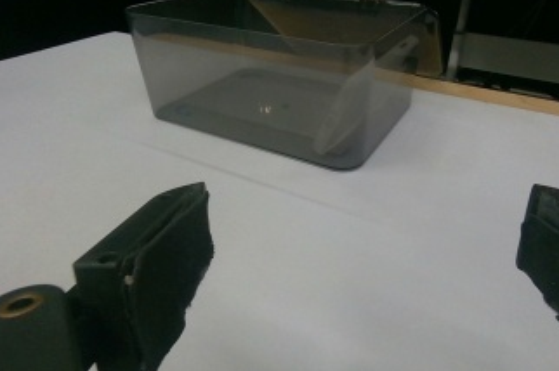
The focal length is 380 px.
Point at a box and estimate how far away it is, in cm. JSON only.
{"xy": [276, 65], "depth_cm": 27.0}
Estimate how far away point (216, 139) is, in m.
0.339
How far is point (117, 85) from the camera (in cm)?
44.0
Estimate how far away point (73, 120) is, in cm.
36.4
